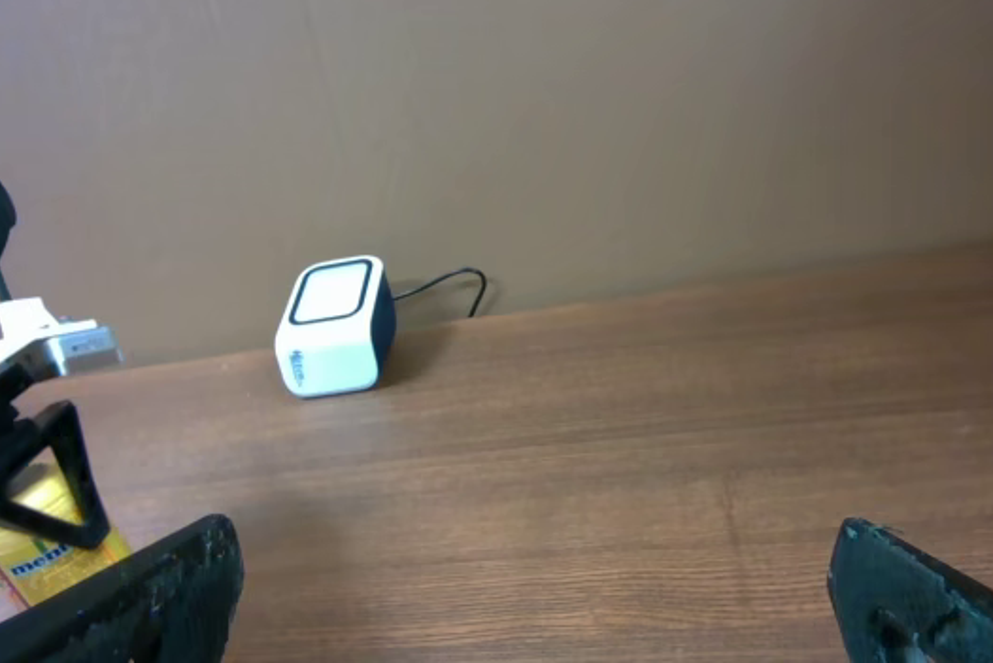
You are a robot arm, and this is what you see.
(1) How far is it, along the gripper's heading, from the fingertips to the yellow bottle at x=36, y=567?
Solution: 16.1cm.
